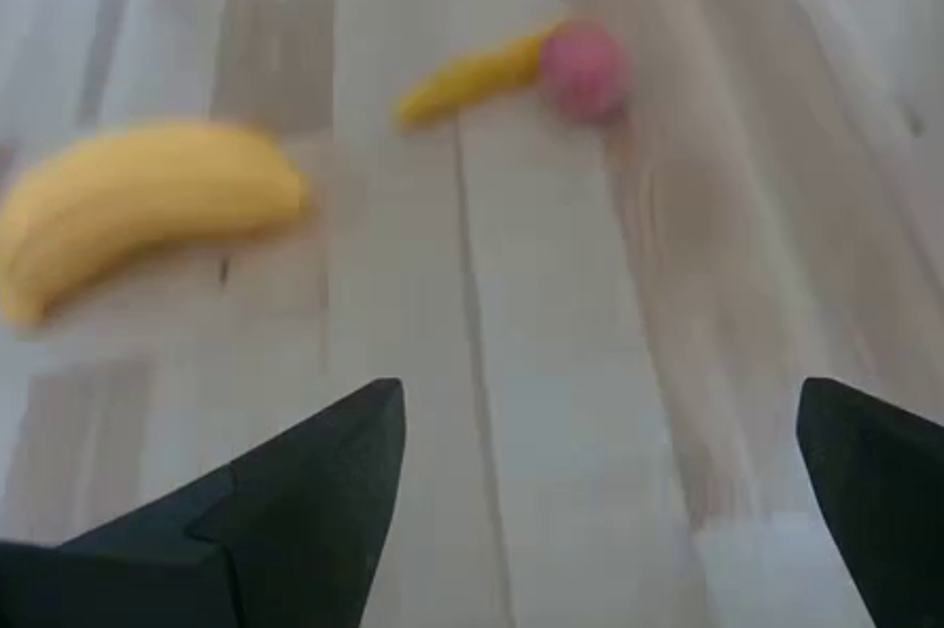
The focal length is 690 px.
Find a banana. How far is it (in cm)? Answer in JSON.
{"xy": [151, 185], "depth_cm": 19.4}
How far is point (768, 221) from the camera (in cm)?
19.7
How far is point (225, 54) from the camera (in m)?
0.261
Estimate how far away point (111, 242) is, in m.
0.202
